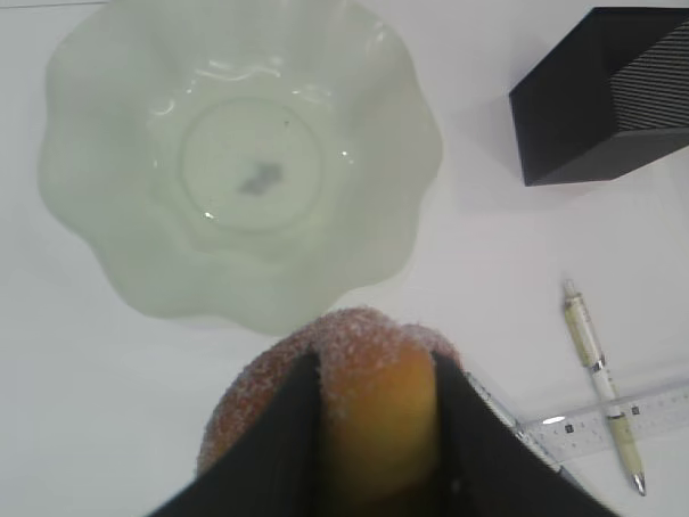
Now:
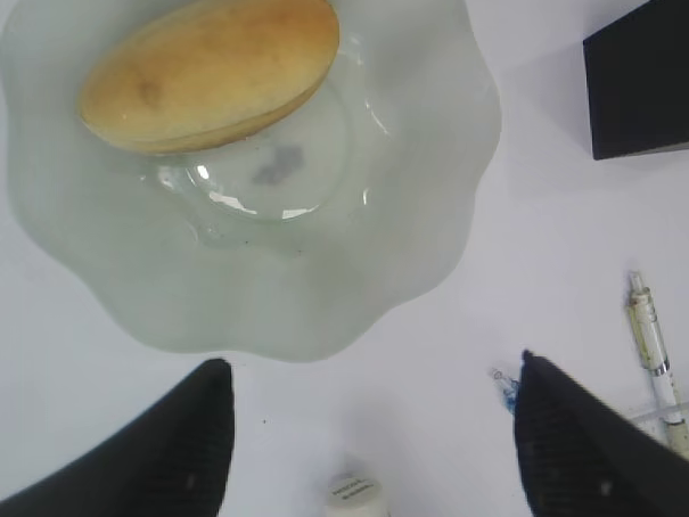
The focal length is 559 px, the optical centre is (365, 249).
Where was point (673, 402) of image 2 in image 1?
[612, 396]
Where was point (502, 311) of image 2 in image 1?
[454, 310]
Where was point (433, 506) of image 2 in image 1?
hidden
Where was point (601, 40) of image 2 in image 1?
[522, 89]
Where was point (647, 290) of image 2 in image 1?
[579, 295]
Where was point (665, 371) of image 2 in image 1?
[602, 368]
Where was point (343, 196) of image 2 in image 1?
[314, 207]
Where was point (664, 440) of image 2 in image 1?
[605, 432]
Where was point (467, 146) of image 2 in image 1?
[414, 158]
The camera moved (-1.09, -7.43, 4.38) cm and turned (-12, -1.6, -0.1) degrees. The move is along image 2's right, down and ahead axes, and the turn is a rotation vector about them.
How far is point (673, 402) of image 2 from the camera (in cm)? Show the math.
Same point in image 1: (612, 396)
Lens distortion: small
Corrected for the turn = (612, 396) rotated by (12, 1.6, 0.1) degrees = (622, 277)
Disparity in y = 277 - 402 = -125 px
Pixels from centre = 277 - 249 = 28 px
Depth = (focal length * move down - pixels from centre * move ahead) / disparity = (559 * (-7.43) - 28 * 4.38) / (-125) = (-4153.37 - 122.64) / (-125) = -4276.01 / (-125) = 34.2 cm
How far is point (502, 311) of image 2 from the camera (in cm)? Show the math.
Same point in image 1: (454, 310)
Lens distortion: small
Corrected for the turn = (454, 310) rotated by (12, 1.6, 0.1) degrees = (470, 193)
Disparity in y = 193 - 311 = -118 px
Pixels from centre = 193 - 249 = -56 px
Depth = (focal length * move down - pixels from centre * move ahead) / disparity = (559 * (-7.43) - (-56) * 4.38) / (-118) = (-4153.37 - (-245.28)) / (-118) = -3908.09 / (-118) = 33.1 cm
